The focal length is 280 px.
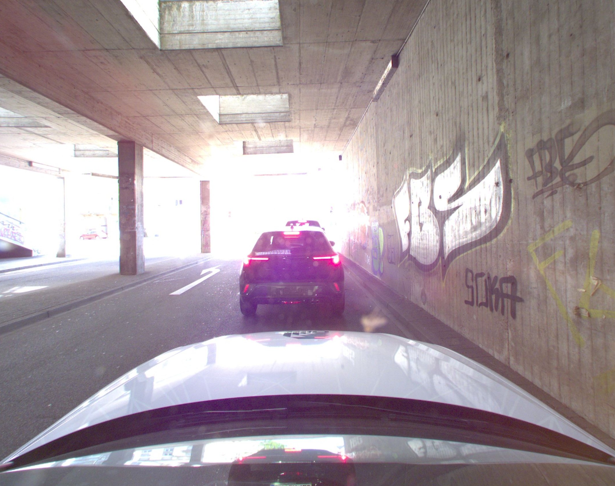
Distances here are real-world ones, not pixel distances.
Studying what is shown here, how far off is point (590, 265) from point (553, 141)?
98 cm

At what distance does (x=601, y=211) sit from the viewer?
1936 millimetres

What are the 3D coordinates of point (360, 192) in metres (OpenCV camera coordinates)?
(1.79, -1.70, 9.50)

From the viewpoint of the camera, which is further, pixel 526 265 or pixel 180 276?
pixel 180 276

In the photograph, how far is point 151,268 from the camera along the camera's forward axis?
9.90 m

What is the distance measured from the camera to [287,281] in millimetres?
4407

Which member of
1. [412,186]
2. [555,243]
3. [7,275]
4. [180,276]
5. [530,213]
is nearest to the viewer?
[555,243]

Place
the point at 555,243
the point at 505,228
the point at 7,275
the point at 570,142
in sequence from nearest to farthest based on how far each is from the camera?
the point at 570,142
the point at 555,243
the point at 505,228
the point at 7,275

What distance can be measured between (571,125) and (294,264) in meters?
3.40

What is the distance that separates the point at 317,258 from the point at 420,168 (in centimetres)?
233

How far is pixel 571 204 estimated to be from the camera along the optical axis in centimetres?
214

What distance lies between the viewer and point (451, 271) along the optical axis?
3.89m

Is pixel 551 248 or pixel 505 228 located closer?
pixel 551 248

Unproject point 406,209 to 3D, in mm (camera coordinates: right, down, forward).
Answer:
(1901, -657, 5367)

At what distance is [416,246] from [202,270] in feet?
24.3

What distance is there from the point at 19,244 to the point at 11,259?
2.62 ft

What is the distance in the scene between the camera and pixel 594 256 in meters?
2.02

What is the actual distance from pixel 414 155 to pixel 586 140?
308cm

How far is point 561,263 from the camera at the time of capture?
2270 mm

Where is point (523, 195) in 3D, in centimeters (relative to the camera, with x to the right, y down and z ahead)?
(199, -44, 259)

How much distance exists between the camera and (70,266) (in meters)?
12.1

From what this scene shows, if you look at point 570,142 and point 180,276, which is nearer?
point 570,142

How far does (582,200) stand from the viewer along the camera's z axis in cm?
206
